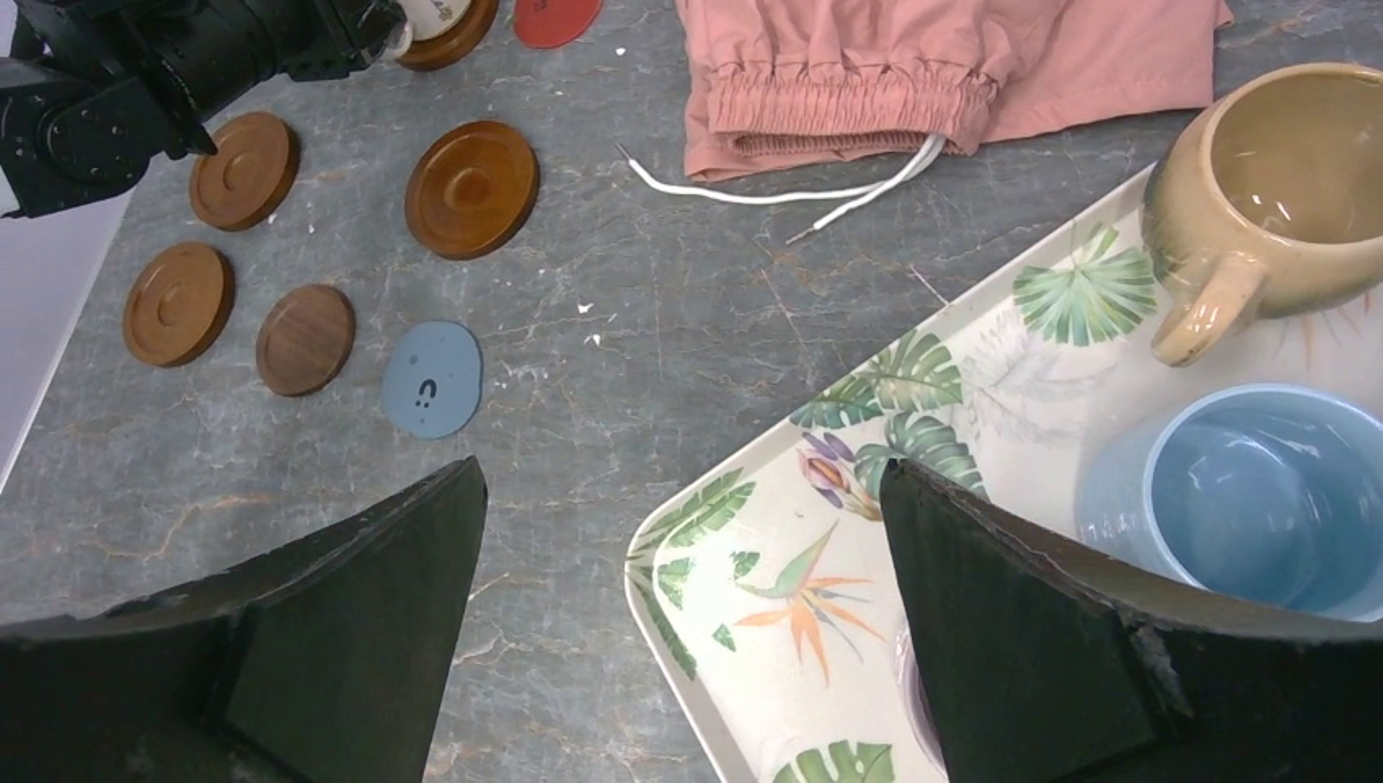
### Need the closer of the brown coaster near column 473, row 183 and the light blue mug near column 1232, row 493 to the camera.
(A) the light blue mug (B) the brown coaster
(A)

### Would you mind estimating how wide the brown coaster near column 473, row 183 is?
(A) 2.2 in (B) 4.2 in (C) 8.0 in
(B)

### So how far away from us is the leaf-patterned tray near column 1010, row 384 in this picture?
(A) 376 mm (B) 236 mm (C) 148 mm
(A)

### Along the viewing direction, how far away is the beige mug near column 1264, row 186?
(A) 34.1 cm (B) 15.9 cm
(A)

